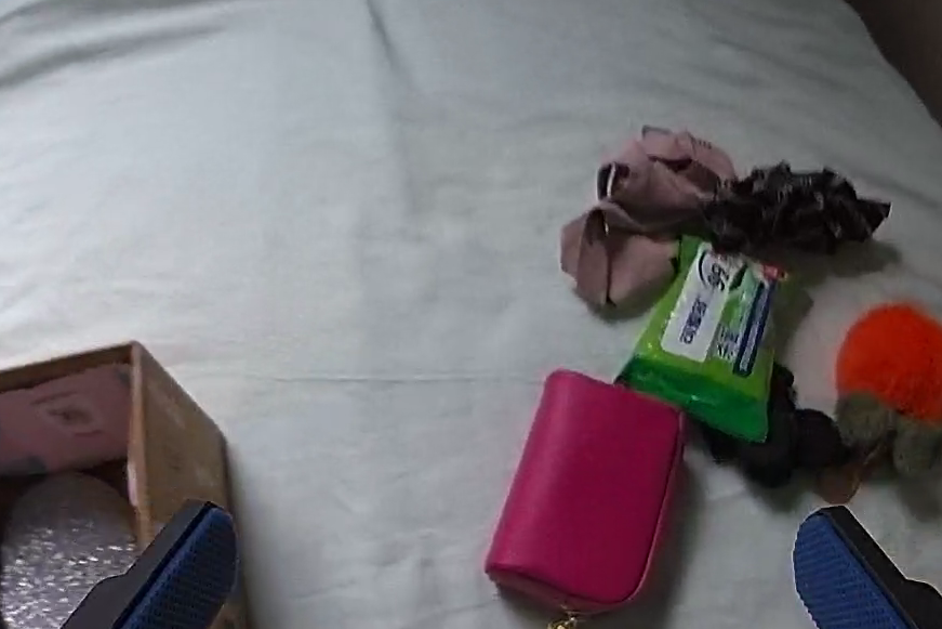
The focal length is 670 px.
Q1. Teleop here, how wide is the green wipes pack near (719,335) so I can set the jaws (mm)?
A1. Looks like 66 millimeters.

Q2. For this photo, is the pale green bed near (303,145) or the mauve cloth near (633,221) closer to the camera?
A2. It looks like the mauve cloth is nearer.

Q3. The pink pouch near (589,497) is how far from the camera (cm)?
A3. Maybe 26.8 centimeters.

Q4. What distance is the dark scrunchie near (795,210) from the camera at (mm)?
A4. I'd say 346 millimeters.

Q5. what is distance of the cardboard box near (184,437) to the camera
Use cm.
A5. Approximately 25.7 centimeters.

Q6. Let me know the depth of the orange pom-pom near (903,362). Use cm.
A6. The orange pom-pom near (903,362) sits about 29.3 centimeters away.

